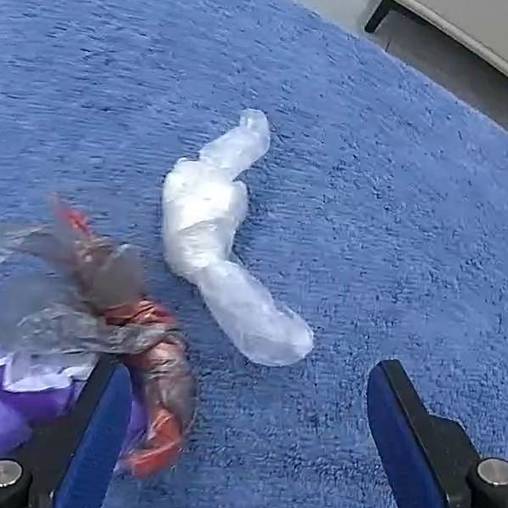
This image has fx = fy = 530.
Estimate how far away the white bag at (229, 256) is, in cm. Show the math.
True span ≈ 8.5 cm
Edges: (207, 144), (251, 360)
Span in the image = √((251 − 207)² + (360 − 144)²) = 220 px
Distance from the camera = focal length × true span / span in the image = 530 × 8.5 / 220 = 20.5 cm
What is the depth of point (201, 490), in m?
0.17
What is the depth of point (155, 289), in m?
0.20
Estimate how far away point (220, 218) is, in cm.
19.6
